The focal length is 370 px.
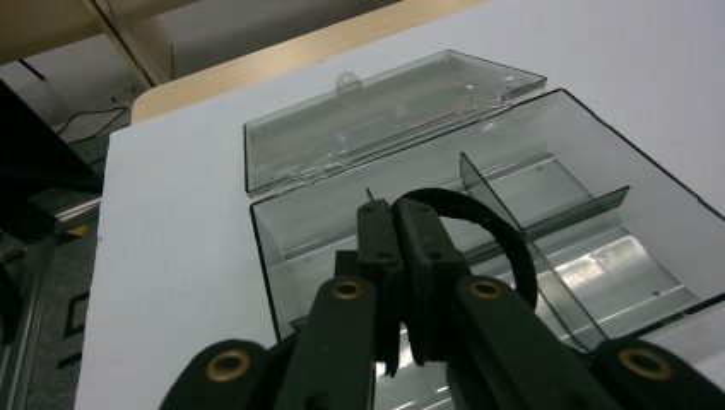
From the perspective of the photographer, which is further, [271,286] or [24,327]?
[24,327]

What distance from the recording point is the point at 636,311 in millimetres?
172

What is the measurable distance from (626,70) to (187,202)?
33.4 centimetres

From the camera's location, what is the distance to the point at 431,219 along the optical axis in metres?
0.093

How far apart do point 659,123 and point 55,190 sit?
1611 millimetres

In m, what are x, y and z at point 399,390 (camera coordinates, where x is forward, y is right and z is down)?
(0.169, 0.017, 0.085)

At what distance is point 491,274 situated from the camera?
0.629 feet

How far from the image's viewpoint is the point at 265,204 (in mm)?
190

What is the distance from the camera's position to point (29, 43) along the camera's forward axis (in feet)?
3.999

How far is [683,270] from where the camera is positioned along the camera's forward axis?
172 mm

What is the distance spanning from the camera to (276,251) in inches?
7.95

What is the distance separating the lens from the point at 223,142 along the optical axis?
29.3 centimetres

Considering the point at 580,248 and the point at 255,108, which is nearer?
the point at 580,248

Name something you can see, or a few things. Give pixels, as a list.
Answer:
- black ring (500, 234)

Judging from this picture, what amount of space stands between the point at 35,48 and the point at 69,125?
38.8cm

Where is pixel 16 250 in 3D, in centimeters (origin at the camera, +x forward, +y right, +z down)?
(113.8, -106.9, 13.8)

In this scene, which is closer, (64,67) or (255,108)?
(255,108)

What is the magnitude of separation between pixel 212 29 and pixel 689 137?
216.5 cm
